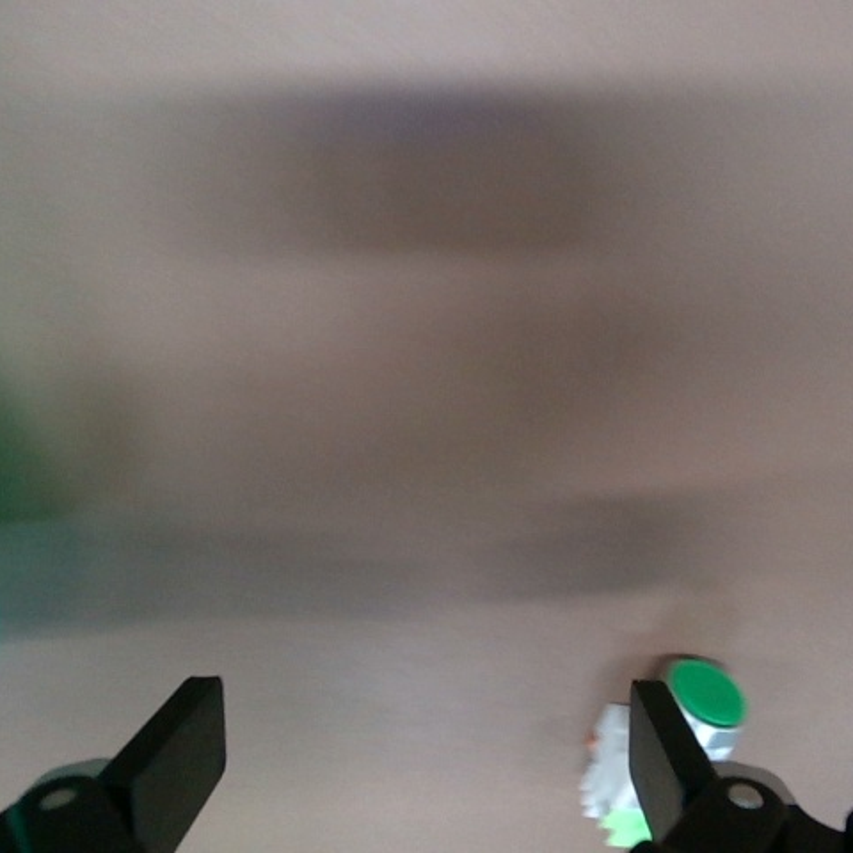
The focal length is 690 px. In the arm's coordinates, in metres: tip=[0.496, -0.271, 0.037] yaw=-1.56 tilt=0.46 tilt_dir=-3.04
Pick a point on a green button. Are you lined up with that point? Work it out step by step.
Green button: pixel (702, 685)
Spot straight below the gripper: (429, 568)
Gap right in the image ≈ 0.084 m
Gap up in the image ≈ -0.042 m
Image right, in the arm's axes = (cos(yaw), sin(yaw)) = (cos(-1.56), sin(-1.56)) = (0.011, -1.000)
Image up, in the arm's axes = (-sin(yaw), cos(yaw)) = (1.000, 0.011)
Move = gap right · image right + gap up · image up = 0.084 · (0.011, -1.000) + (-0.042) · (1.000, 0.011) = (-0.041, -0.084) m
Goal = tip + move = (0.496, -0.271) + (-0.041, -0.084) = (0.455, -0.355) m
Length of the move = √((-0.041)² + (-0.084)²) = 0.093 m
Lined up (within 0.02 m)? 0.093 ≥ 0.02, so no
